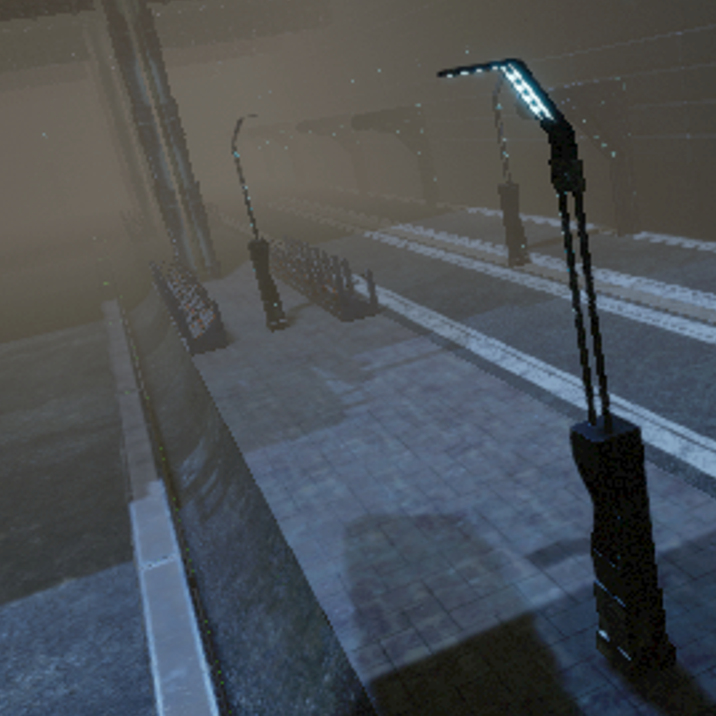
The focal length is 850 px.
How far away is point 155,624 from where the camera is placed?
457 inches

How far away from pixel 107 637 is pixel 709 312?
1298 centimetres

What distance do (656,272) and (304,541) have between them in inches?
544

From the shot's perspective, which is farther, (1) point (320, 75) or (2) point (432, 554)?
(1) point (320, 75)

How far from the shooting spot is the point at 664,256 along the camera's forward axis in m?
23.1

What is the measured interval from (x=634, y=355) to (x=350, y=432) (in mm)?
5711

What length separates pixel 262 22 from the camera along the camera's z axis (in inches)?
2024

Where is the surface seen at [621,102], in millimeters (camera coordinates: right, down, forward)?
(8287, -7969, 25601)

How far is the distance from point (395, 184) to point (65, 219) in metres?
40.1

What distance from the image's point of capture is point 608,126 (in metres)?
25.7

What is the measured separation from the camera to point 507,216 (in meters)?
25.3

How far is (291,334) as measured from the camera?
23.5 meters

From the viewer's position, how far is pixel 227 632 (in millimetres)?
12167

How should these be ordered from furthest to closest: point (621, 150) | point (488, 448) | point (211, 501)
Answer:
point (621, 150) > point (211, 501) > point (488, 448)

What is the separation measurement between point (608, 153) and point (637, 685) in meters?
21.5

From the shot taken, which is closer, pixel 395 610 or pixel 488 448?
pixel 395 610

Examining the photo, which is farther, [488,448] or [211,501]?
[211,501]

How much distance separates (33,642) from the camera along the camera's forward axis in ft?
44.0

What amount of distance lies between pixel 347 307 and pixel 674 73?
11421 mm

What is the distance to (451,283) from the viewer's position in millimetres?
25394

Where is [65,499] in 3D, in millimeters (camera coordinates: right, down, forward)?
(-5778, 2894, 18651)

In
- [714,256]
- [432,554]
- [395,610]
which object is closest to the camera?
[395,610]

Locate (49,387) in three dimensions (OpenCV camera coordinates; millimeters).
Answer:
(-9103, 910, 27954)
